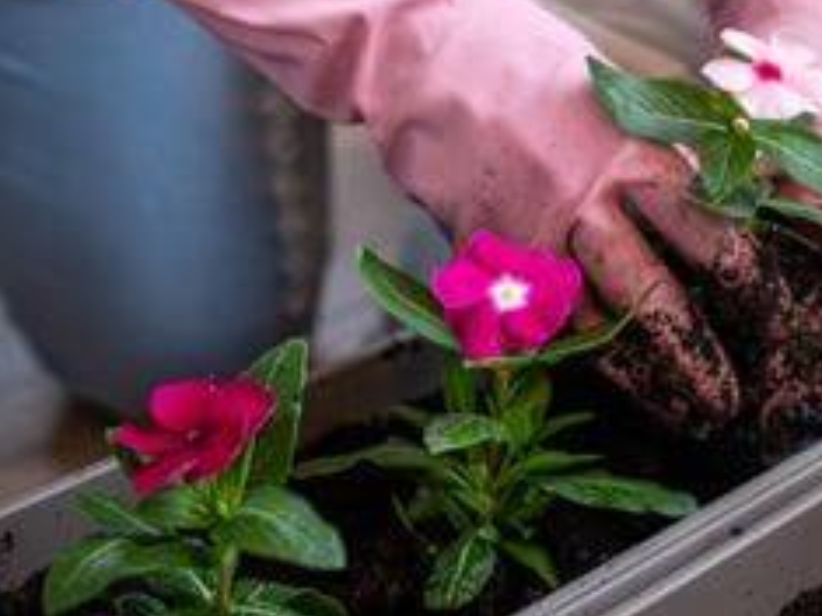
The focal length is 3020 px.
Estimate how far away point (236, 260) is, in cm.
152.6
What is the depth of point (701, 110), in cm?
109.8
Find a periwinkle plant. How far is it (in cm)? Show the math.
Position in the image: (494, 418)
Endpoints: (480, 593), (484, 232)
Size in the image = √((484 - 480)² + (593 - 232)²) = 361 px
Real size ≈ 12.6 cm
Distance from the camera = focal length × real size / size in the image = 3020 × 12.6 / 361 = 105.4 cm
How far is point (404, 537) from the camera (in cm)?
109.0
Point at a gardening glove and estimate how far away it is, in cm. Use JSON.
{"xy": [445, 92], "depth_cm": 112.9}
